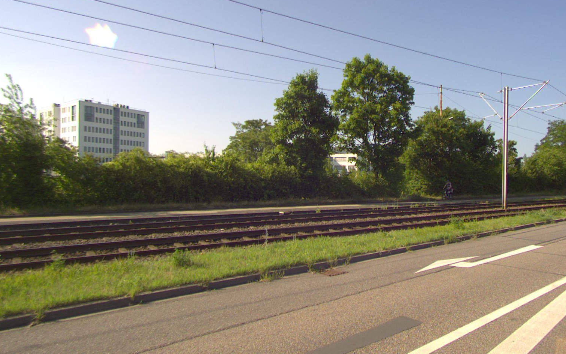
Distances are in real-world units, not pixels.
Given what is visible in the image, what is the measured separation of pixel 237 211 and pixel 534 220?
507 inches

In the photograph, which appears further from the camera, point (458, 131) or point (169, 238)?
point (458, 131)

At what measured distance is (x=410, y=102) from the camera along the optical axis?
3070 centimetres

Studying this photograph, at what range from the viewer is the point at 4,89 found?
1691cm

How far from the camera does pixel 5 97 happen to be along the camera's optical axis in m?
16.9

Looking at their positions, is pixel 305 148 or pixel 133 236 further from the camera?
pixel 305 148

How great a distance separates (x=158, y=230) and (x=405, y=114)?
76.6 feet

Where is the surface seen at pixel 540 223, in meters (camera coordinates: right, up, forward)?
(9.49, -1.66, 13.19)

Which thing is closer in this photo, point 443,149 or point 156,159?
point 156,159

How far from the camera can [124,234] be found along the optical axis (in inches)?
439

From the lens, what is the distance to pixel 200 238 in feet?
34.0

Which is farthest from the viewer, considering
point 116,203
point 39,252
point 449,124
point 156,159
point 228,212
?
point 449,124

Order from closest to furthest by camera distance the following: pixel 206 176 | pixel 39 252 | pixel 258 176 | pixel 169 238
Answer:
pixel 39 252
pixel 169 238
pixel 206 176
pixel 258 176

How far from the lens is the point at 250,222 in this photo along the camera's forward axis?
13523mm

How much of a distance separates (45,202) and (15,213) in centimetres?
160

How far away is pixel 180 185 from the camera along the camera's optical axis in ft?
69.7

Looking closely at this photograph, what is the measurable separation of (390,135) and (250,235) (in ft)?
80.0

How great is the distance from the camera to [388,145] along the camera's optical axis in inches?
1233

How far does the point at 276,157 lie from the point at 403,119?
34.2 feet

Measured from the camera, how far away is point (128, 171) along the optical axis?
65.3 feet

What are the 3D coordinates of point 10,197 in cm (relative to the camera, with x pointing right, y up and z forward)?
(-1229, -89, 1735)

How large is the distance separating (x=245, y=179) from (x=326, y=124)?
6736 millimetres

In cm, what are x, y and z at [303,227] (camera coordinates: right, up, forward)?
(70, -162, 1236)
